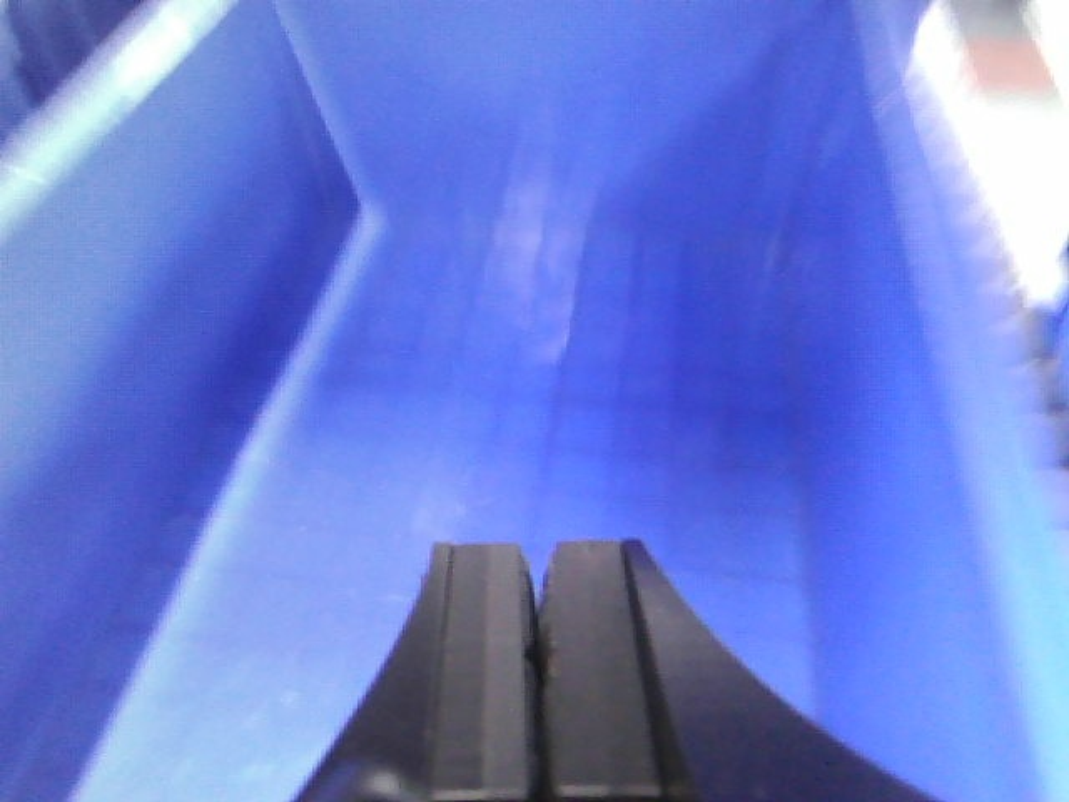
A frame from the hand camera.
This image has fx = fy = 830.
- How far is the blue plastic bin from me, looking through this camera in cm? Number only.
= 52.7
